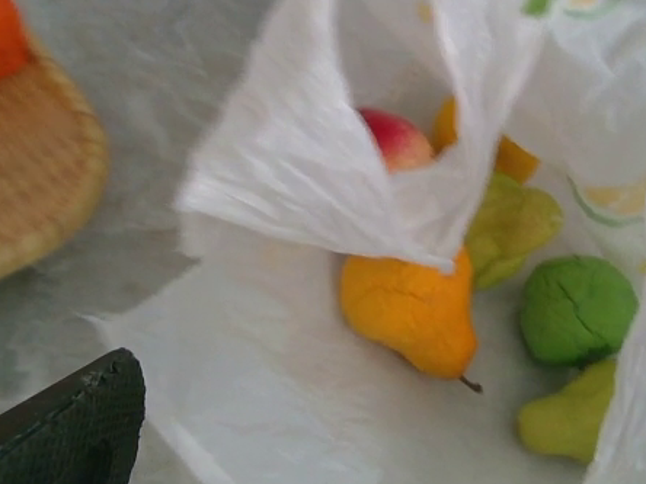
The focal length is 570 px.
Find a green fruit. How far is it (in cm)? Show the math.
Pixel: (579, 300)
Opposite edges: (578, 256), (578, 365)
Apparent size = 365 − 256 = 109 px
Real size ≈ 6.4 cm
Distance = focal length × real size / apparent size = 570 × 6.4 / 109 = 33.5 cm
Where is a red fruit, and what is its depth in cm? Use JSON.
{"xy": [405, 147], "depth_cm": 32.4}
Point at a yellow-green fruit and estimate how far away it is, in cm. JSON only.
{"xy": [556, 426], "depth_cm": 31.0}
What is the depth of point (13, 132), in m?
0.257
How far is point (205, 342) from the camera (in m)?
0.269
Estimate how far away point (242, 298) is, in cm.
28.9
